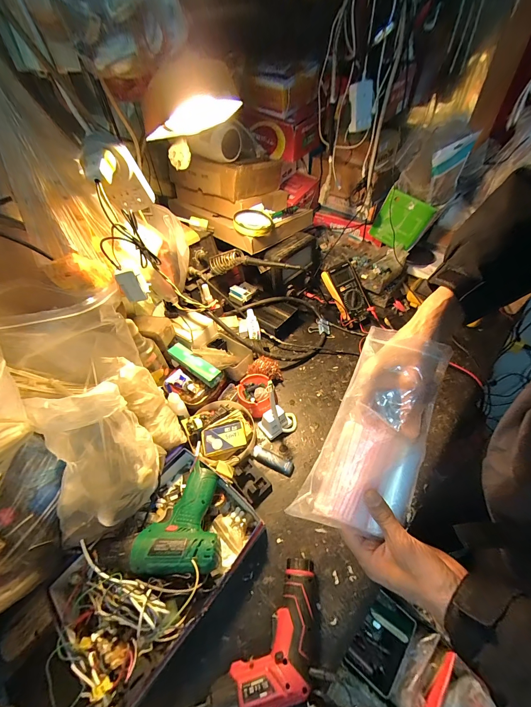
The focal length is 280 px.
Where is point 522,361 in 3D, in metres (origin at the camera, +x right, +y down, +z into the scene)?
(0.861, 0.026, 0.952)

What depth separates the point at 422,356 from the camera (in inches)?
12.52

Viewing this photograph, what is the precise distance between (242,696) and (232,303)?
0.72 m

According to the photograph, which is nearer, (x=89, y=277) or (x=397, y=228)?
(x=89, y=277)

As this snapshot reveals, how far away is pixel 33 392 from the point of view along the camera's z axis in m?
0.43

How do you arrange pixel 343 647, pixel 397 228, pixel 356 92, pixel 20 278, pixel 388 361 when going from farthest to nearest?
pixel 397 228
pixel 356 92
pixel 20 278
pixel 343 647
pixel 388 361

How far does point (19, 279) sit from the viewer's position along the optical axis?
1.399ft

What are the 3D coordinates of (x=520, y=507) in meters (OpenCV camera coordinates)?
(0.314, 0.189, 0.350)

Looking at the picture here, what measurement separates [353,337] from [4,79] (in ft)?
2.46

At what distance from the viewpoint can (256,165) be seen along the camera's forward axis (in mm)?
707

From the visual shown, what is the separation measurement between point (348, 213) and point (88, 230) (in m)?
0.78

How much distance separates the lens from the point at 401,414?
0.33 metres

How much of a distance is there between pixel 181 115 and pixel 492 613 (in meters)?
0.66

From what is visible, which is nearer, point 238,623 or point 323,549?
point 238,623

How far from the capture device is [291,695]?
328 mm

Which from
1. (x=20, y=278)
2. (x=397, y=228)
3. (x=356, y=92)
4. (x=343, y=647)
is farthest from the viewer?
(x=397, y=228)

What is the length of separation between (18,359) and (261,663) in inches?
20.58

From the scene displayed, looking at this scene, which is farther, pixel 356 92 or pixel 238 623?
pixel 356 92

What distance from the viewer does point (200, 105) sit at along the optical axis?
0.37 metres

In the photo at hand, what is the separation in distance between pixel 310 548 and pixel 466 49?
1.11 metres

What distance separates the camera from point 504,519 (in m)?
0.37

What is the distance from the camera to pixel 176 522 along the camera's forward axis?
1.407 feet

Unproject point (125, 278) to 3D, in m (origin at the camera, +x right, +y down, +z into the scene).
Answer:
(-0.226, -0.122, 0.460)
